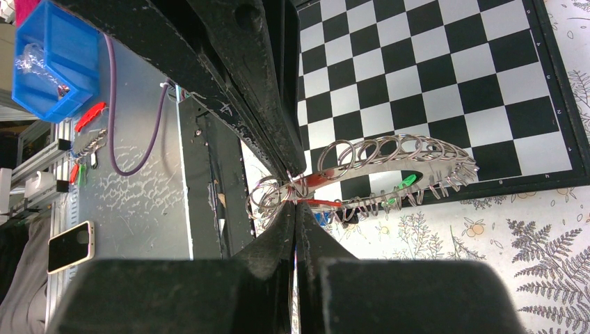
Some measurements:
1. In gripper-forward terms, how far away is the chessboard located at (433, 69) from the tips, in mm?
216 millimeters
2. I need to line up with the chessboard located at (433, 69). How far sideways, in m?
0.150 meters to the right
